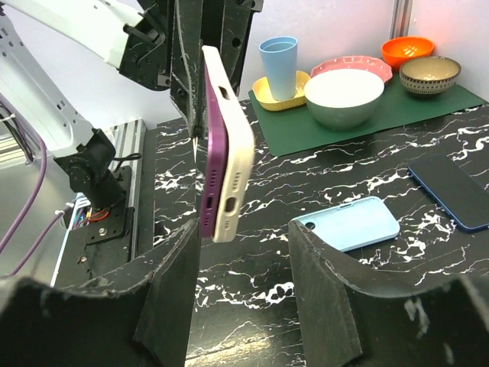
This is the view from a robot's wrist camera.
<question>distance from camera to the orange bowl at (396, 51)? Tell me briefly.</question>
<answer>Depth: 74.2 cm.</answer>
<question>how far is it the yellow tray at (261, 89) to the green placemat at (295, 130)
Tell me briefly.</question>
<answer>Around 17.7 cm.</answer>
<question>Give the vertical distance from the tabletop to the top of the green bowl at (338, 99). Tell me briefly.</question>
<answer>It reaches 7.8 cm.</answer>
